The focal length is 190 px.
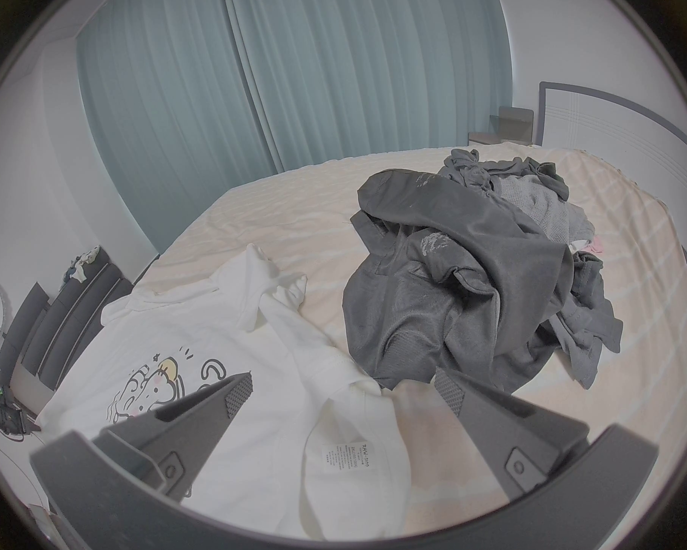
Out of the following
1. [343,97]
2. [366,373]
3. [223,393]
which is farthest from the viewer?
[343,97]

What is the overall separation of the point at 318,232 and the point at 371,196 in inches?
4.92

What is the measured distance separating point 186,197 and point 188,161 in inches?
12.62

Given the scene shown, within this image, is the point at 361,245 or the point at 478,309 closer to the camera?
the point at 478,309

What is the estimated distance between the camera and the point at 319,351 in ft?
0.52

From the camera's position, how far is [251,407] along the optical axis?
0.506 ft

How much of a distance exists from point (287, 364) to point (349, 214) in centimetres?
32.9

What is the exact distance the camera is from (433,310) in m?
0.13

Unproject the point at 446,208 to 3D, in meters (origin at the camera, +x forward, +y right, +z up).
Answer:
(0.157, 0.092, 0.059)

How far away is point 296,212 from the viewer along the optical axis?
0.48m

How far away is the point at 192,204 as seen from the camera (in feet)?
4.36

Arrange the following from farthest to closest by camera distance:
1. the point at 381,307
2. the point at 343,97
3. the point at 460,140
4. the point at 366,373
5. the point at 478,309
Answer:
the point at 460,140
the point at 343,97
the point at 381,307
the point at 366,373
the point at 478,309

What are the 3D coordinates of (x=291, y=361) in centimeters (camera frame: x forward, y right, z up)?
(18.0, -5.1, -8.6)

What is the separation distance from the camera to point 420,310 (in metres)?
0.14

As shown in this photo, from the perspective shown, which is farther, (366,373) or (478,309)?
(366,373)

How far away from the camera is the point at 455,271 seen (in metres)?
0.12

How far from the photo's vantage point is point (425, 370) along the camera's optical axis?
4.78 inches

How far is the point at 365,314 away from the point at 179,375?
0.25 meters

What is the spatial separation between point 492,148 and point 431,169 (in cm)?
57.9

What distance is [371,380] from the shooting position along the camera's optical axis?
139 millimetres

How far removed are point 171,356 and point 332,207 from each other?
1.438ft

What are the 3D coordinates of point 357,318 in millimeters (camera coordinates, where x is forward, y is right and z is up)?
(206, 16, -46)

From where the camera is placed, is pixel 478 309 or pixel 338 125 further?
pixel 338 125
